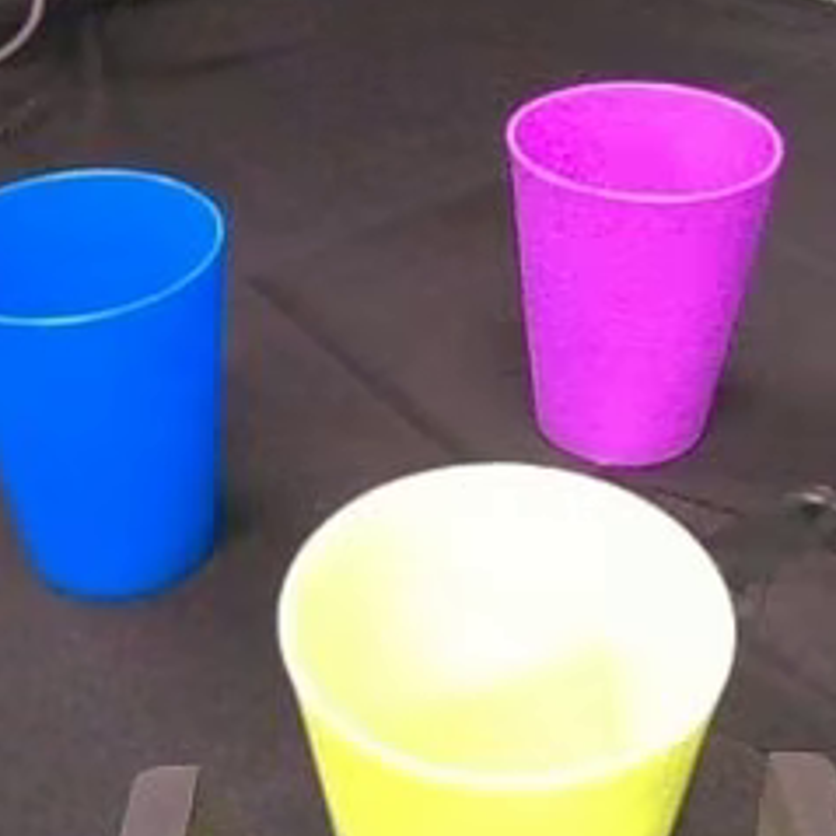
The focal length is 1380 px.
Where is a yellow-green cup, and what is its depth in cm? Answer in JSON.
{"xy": [508, 638], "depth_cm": 22.5}
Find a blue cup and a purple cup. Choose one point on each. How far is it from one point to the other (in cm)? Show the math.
Blue cup: pixel (75, 288), depth ≈ 32.1 cm
Purple cup: pixel (627, 369), depth ≈ 32.8 cm
Gap across the image ≈ 13.1 cm
Depth gap = 32.8 − 32.1 = 0.7 cm
Total distance = √(gap across the image² + depth gap²) = √(13.1² + 0.7²) = 13.1 cm
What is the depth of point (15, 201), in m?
0.306
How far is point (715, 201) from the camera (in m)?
0.297
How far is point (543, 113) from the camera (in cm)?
34.0
